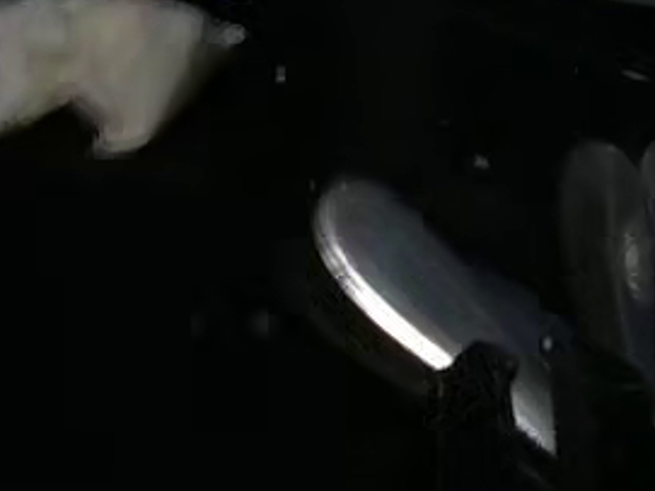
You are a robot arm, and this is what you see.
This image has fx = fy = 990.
- depth from camera for the white crumpled scrap at (90, 61)
[cm]
- Approximately 26.7 cm.
- How far into the scene is pixel (259, 76), counting from the camera in cm?
- 28.0 cm or so.
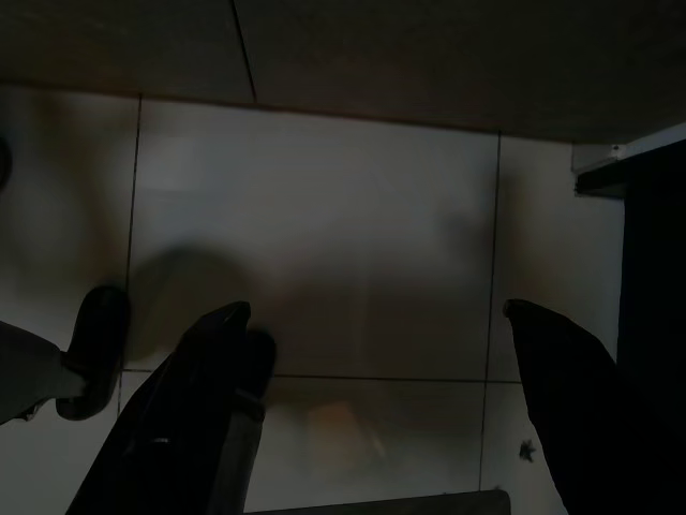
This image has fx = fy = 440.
- depth from camera for pixel (297, 490)
[cm]
- Approximately 63.7 cm.
- How far into the scene is pixel (487, 362), counting from the camera in cm?
- 68.5 cm or so.
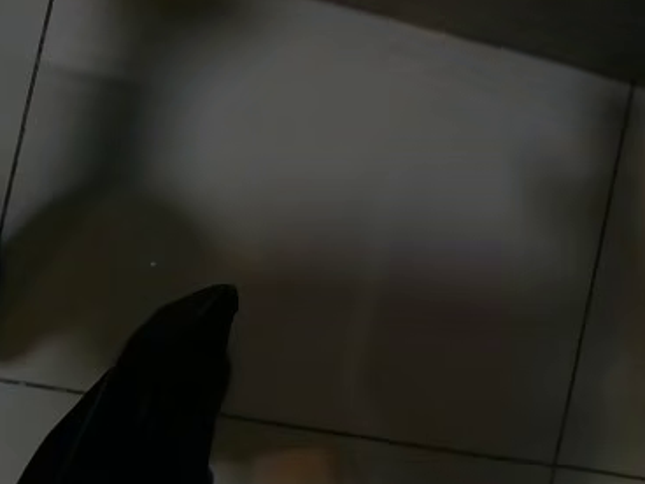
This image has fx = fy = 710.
- depth from camera for pixel (586, 95)
[cm]
- Approximately 68.4 cm.
- How far into the scene is pixel (635, 83), counting from the camera in cm?
- 65.7 cm or so.
